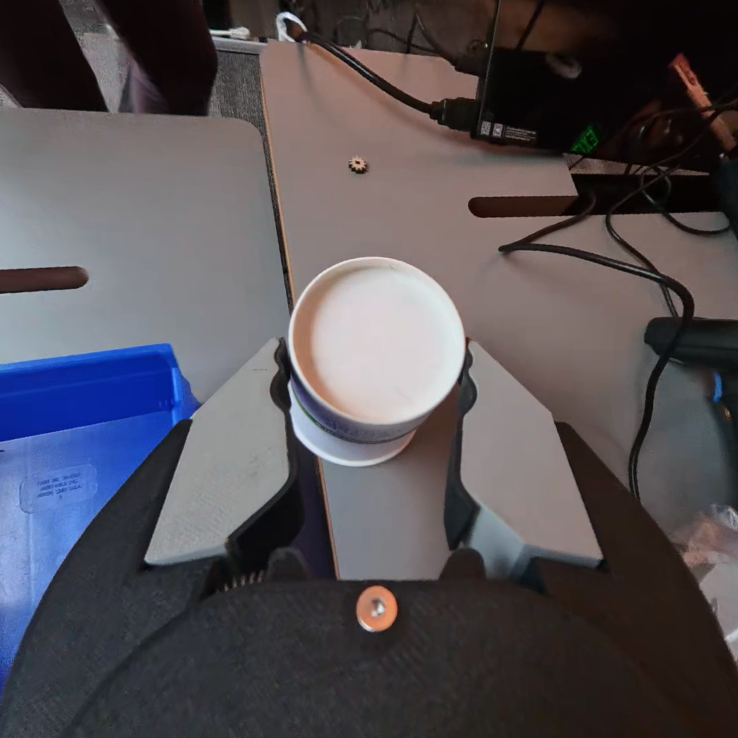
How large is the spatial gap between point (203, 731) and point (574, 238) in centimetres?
36.8

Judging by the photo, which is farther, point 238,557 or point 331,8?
point 331,8

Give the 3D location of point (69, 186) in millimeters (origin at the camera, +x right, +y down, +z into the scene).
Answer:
(-253, -154, 297)

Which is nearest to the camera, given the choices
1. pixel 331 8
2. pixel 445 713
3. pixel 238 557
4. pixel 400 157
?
pixel 445 713

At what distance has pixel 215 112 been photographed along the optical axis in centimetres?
115.1

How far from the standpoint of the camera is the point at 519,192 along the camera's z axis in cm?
30.5

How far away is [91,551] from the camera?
0.061 m

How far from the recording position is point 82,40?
1.138m

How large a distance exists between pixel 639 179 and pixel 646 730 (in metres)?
0.449

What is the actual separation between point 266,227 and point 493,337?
0.227 meters

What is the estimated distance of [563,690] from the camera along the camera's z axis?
42 millimetres

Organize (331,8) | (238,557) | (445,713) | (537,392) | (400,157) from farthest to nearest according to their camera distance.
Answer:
(331,8), (400,157), (537,392), (238,557), (445,713)

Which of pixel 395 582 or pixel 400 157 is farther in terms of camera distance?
pixel 400 157

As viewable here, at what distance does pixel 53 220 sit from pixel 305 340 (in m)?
0.307

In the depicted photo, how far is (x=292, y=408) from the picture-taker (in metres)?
0.165

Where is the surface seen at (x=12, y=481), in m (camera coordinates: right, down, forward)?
(-0.239, 0.076, 0.234)

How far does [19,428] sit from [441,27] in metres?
2.042

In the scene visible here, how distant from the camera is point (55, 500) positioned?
9.27 inches

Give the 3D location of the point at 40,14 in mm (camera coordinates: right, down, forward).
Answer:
(-489, -529, 527)

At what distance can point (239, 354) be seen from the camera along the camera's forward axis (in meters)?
0.287

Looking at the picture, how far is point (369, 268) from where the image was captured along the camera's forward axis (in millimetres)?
134

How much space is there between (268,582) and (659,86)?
466 millimetres

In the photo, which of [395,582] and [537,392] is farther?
[537,392]
